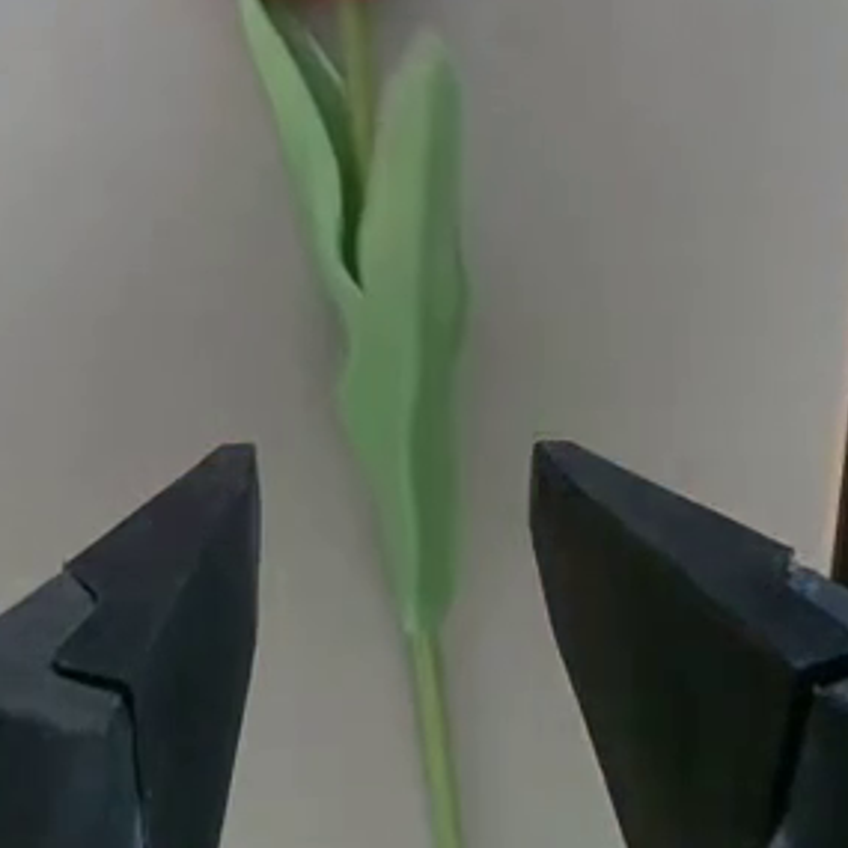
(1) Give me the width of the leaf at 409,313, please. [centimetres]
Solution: 1.8 cm.
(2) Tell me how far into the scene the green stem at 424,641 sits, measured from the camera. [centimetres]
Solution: 16.0 cm.
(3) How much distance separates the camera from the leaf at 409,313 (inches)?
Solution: 5.5 in.
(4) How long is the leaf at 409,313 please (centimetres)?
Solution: 8.6 cm.
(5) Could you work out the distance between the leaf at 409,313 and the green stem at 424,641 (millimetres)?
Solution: 57 mm.
